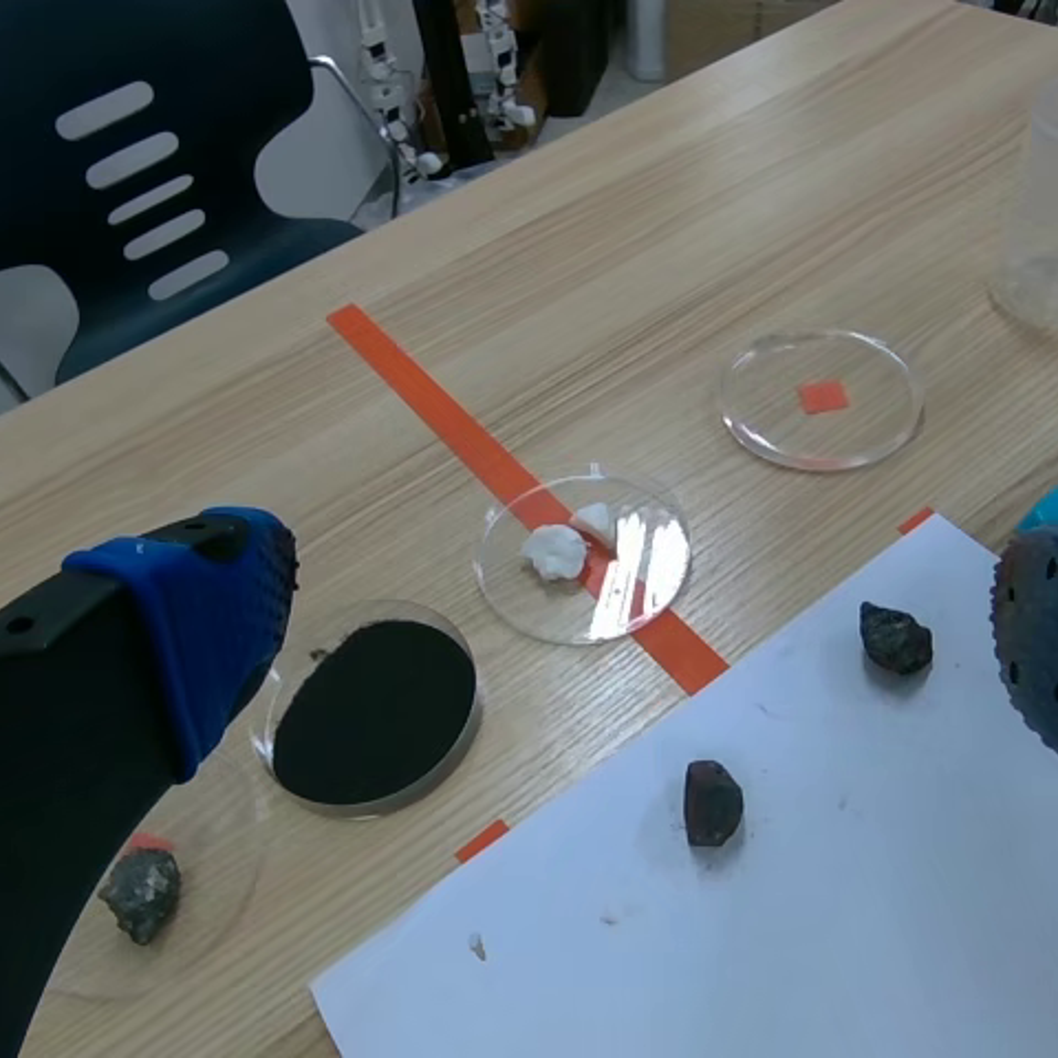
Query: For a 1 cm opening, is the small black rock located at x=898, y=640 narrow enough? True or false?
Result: False
